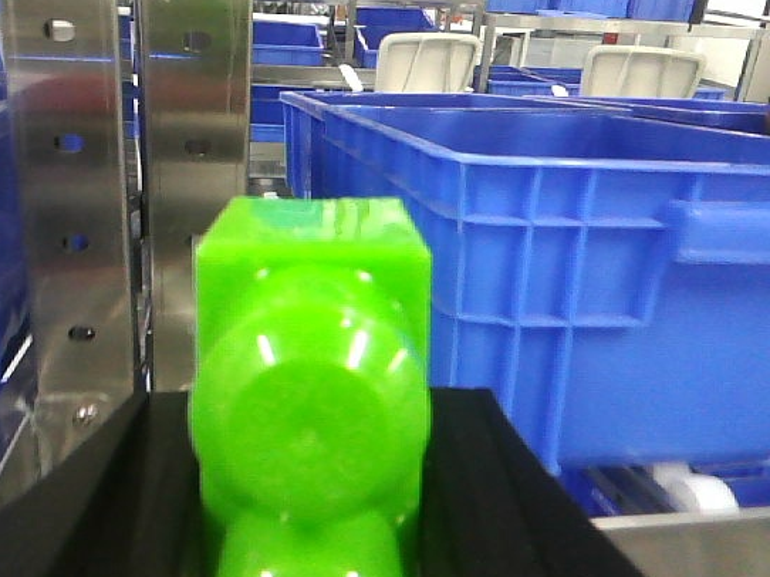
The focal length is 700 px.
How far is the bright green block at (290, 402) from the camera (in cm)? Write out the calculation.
True size ~ 2.9 cm
Edge pixels: (189, 402), (429, 402)
Apparent size = 429 - 189 = 240 px
Depth = focal length * true size / apparent size = 700 * 2.9 / 240 = 8.5 cm
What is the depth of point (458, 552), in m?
0.074
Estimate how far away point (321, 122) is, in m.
0.647
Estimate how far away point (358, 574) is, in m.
0.079
